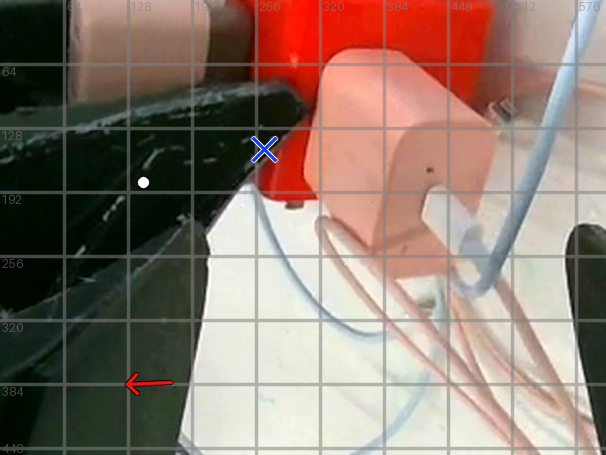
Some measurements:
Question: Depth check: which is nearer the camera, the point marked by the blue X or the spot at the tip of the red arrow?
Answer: The spot at the tip of the red arrow

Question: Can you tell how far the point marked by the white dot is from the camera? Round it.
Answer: 0.19 m

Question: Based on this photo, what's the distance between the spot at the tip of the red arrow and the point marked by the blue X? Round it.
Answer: 0.10 m

